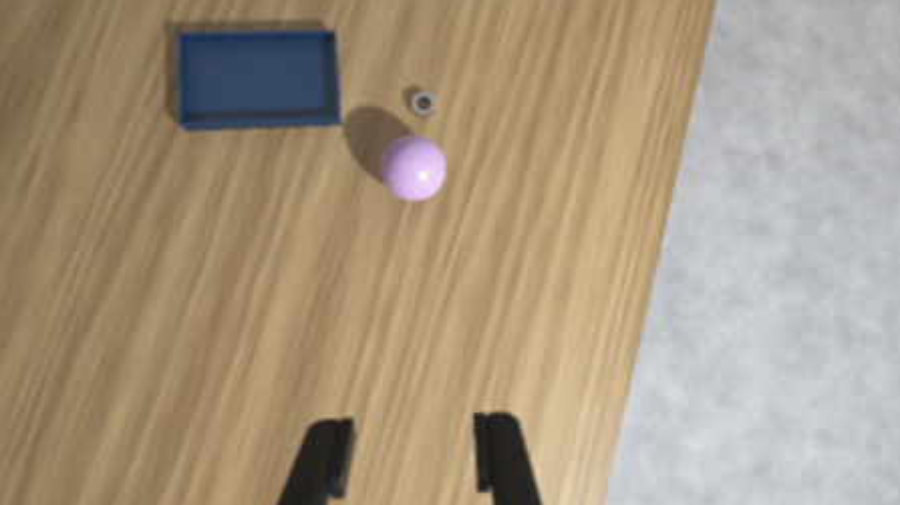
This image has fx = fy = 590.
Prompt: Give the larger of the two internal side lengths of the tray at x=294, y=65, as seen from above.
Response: 8.1 centimetres

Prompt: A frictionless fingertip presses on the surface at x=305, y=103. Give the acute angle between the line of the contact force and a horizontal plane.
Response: 90 deg

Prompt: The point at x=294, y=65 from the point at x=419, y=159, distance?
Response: 10.0 centimetres

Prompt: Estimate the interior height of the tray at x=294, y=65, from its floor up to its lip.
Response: 0.9 centimetres

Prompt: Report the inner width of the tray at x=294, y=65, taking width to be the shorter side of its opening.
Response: 5.0 centimetres

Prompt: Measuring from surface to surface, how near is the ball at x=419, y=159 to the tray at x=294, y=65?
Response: 3.2 centimetres

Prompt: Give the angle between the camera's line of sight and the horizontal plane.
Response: 81 deg

